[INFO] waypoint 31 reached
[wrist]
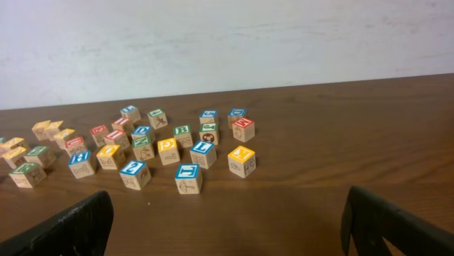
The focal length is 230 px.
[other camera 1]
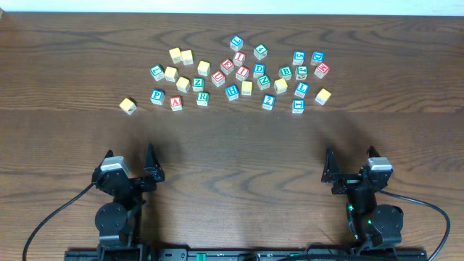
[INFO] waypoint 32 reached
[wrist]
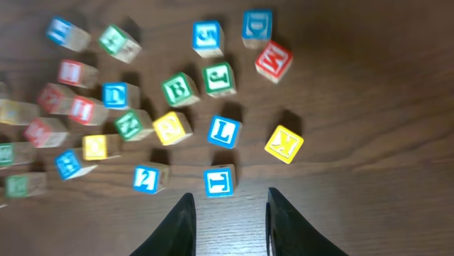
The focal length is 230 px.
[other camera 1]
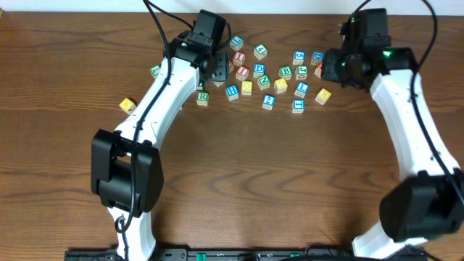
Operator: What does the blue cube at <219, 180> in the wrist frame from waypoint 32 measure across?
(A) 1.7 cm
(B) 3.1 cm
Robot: B
